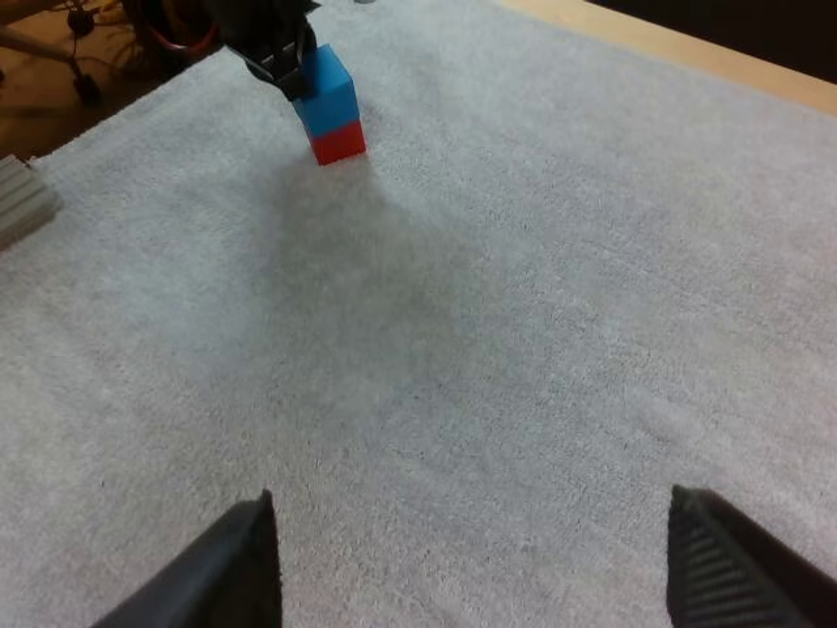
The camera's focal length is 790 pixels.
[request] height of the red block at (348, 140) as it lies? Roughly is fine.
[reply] I'd say 3 centimetres.
